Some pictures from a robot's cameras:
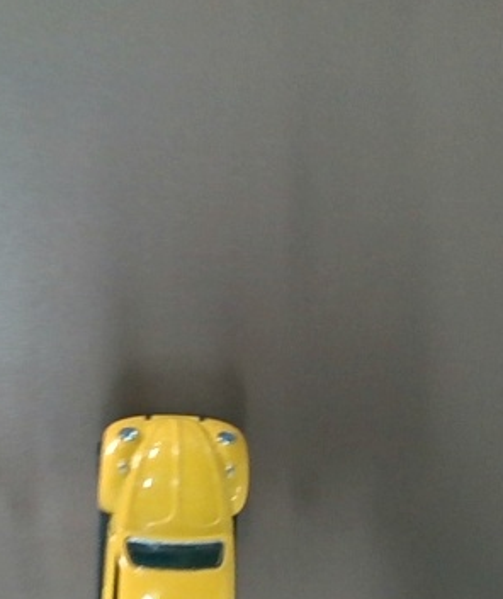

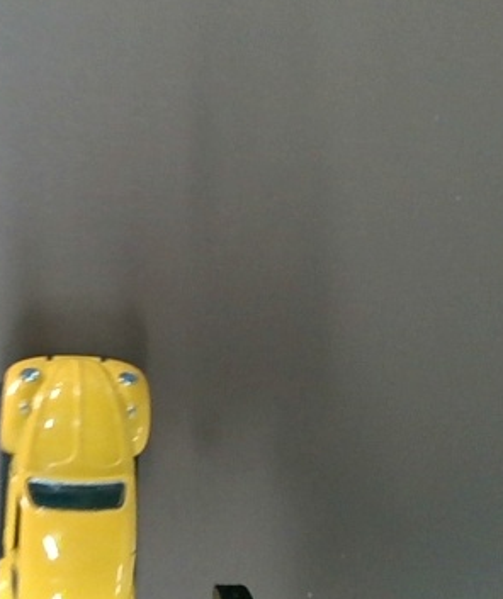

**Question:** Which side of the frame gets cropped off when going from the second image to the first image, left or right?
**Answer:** right

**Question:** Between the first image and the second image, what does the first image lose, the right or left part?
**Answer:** right

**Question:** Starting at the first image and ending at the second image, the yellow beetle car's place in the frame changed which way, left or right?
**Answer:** left

